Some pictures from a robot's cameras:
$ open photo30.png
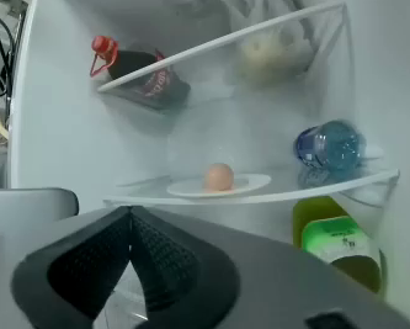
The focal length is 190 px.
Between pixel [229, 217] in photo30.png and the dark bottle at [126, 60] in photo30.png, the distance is 17.6 in.
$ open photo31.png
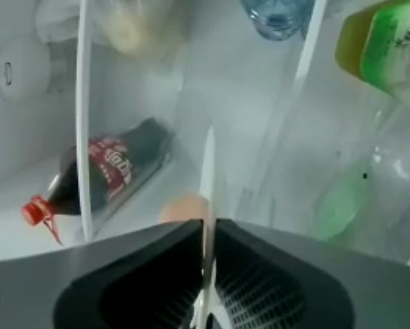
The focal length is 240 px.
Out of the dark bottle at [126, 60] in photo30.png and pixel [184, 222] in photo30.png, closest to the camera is pixel [184, 222] in photo30.png.
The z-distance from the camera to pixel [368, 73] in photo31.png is 7.1 in.
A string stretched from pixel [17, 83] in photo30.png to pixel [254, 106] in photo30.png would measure 20.0 in.
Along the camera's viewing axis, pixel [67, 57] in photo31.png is 15.1 in out.
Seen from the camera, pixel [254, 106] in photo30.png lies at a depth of 19.2 in.
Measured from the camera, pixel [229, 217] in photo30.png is 20.5 in away.
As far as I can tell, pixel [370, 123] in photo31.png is 14.1 in from the camera.
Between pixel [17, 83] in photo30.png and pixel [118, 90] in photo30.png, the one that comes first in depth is pixel [17, 83] in photo30.png.
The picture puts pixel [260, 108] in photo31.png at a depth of 17.5 in.
